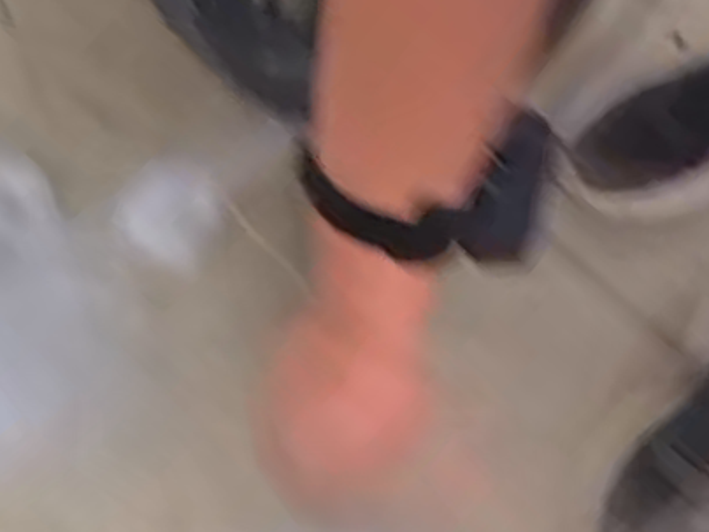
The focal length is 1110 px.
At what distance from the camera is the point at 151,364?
2.330 feet

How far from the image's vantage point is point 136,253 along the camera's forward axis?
72.5 centimetres

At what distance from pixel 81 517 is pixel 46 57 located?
45.4 centimetres

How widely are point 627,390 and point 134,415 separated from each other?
12.37 inches

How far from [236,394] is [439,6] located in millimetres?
405

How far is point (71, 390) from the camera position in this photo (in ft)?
2.25

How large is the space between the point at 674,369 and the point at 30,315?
41.0 cm

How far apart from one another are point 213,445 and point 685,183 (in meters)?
0.38

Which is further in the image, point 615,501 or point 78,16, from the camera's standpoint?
point 78,16

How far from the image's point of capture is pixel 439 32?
1.211 feet

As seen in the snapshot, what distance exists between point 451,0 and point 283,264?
0.41m

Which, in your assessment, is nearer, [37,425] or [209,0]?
[37,425]

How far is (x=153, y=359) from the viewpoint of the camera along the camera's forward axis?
711 millimetres

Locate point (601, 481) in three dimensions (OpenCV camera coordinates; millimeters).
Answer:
(150, 132, 692)

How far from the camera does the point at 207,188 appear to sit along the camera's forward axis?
0.74m

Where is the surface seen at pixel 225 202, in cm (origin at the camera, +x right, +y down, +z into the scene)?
(-8.7, -4.3, 74.5)

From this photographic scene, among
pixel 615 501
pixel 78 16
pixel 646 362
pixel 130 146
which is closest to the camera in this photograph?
pixel 615 501

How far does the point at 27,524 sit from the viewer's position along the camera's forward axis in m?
0.66

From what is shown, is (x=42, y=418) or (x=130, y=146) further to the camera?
(x=130, y=146)

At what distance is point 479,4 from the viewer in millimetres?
368

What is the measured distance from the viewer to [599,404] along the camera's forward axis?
71.6cm

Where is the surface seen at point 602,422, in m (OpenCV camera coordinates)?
(0.156, 0.098, 0.711)

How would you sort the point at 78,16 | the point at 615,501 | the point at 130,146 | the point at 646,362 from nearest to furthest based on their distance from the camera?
the point at 615,501, the point at 646,362, the point at 130,146, the point at 78,16
